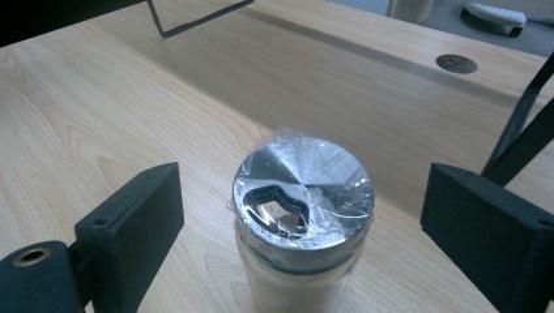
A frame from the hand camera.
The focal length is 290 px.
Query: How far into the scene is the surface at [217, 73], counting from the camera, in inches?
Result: 18.7 inches
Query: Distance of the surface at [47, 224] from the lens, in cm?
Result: 28.7 centimeters
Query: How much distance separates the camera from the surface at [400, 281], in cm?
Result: 24.0 centimeters
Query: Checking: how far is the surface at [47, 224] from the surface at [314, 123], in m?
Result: 0.318 meters
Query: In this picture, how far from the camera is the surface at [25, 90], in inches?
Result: 17.9 inches
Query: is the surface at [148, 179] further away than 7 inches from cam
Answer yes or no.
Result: no
